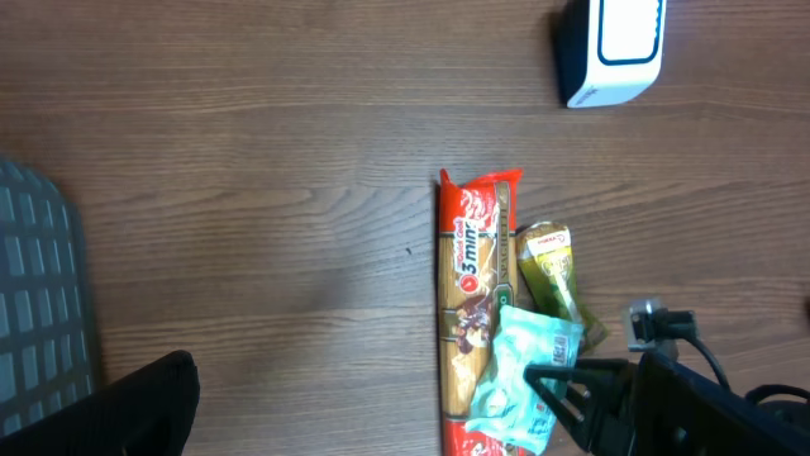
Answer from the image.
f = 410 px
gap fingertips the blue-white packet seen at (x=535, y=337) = 0.32 meters
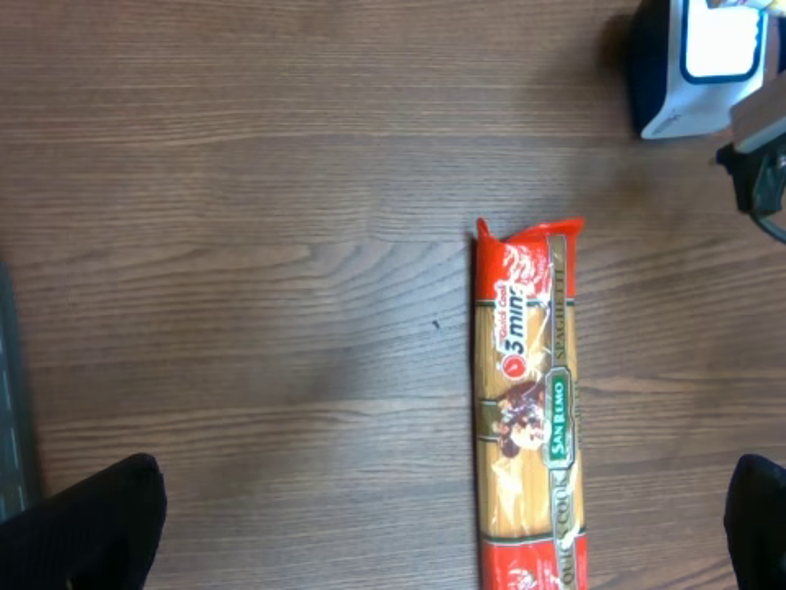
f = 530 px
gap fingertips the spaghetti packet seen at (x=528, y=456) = 0.33 meters
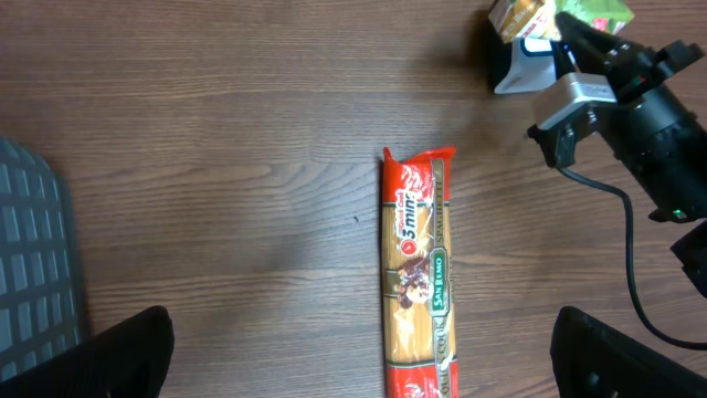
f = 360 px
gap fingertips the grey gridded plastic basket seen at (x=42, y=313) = 0.32 meters
